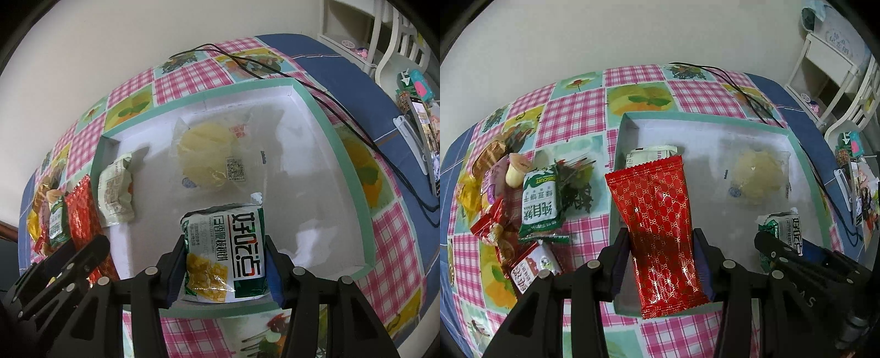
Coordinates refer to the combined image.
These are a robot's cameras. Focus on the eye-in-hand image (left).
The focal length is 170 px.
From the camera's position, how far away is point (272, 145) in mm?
169

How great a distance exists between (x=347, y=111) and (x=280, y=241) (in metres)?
0.198

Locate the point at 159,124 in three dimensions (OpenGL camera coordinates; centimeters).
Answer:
(-8.7, 9.5, -20.8)

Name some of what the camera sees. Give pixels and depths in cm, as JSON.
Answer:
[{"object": "box", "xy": [308, 183], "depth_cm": 14.9}]

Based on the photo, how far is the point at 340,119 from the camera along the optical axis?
0.544ft

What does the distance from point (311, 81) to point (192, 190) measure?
0.811 feet

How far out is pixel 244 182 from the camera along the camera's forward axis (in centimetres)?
16.1

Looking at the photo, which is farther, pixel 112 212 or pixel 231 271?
pixel 112 212

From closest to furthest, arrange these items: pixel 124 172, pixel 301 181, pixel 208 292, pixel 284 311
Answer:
1. pixel 208 292
2. pixel 284 311
3. pixel 301 181
4. pixel 124 172

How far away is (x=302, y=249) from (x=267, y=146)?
108 mm

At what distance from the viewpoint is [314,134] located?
0.537ft

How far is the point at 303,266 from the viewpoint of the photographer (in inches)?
4.95

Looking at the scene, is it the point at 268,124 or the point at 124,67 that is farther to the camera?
the point at 124,67

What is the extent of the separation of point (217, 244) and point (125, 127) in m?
0.212

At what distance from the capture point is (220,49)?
26.3 centimetres

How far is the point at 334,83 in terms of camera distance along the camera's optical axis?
0.629ft

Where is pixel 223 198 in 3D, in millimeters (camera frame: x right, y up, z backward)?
(0, -5, -159)

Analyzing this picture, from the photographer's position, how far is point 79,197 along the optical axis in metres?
0.112
